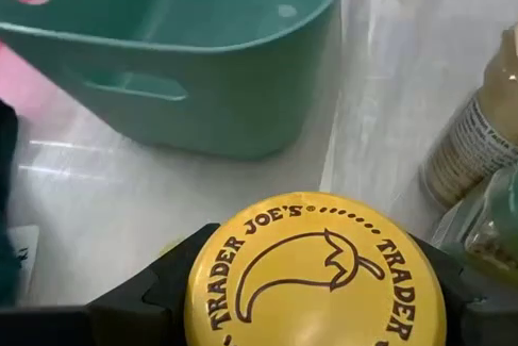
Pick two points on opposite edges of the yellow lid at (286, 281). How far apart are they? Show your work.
Physical size ≈ 4.6 cm
Opposite edges: (189, 281), (436, 281)
Size in pixels = 436 - 189 = 247 px
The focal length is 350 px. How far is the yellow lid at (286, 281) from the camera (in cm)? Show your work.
Depth = focal length · physical size / size in pixels = 350 · 4.6 / 247 = 6.5 cm
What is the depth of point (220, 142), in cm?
21.5
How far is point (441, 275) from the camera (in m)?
0.071
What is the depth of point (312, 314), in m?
0.060
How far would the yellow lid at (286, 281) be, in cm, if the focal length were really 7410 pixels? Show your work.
Depth = focal length · physical size / size in pixels = 7410 · 4.6 / 247 = 138.0 cm
